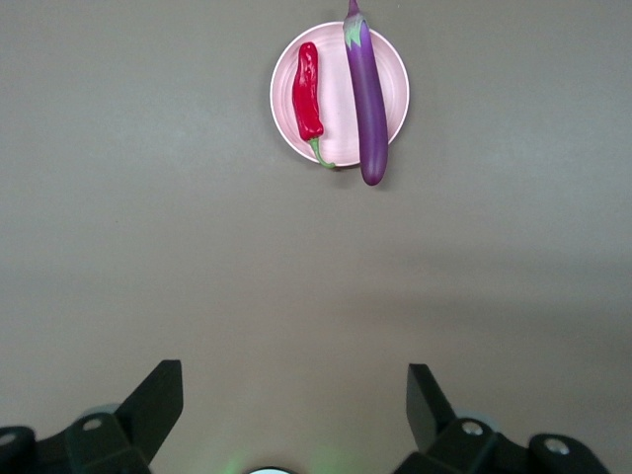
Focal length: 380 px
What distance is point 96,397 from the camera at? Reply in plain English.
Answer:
Point 96,397 has a depth from the camera of 64 cm.
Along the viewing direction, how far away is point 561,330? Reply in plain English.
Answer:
The depth of point 561,330 is 61 cm.
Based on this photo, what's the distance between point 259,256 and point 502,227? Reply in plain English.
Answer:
Point 259,256 and point 502,227 are 38 cm apart.
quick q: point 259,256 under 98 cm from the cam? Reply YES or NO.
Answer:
YES.
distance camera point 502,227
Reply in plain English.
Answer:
From the viewpoint of this photo, point 502,227 is 59 cm away.
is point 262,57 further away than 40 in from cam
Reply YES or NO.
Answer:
NO.
